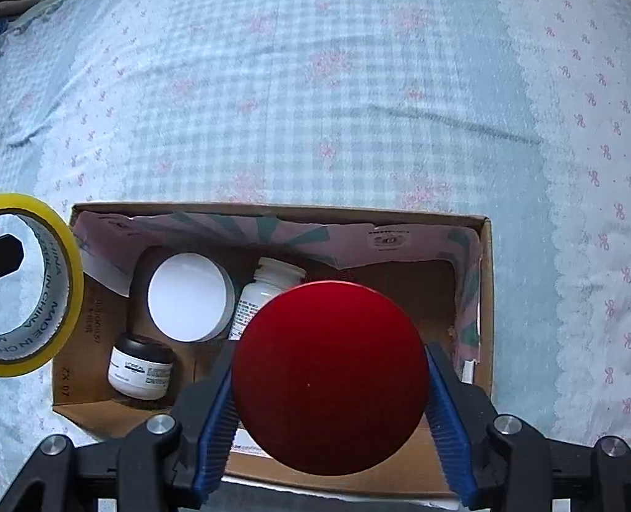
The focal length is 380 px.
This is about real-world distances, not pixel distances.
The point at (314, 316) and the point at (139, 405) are 11.1 in apart.
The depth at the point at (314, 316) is 3.5 in.
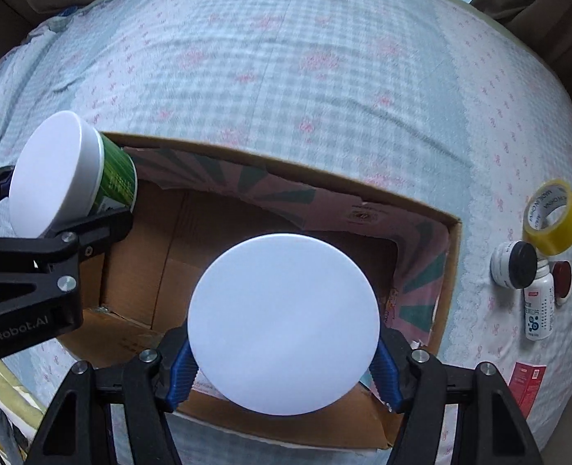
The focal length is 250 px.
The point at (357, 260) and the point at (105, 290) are 10.6 in apart.
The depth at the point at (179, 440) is 7.9 in.
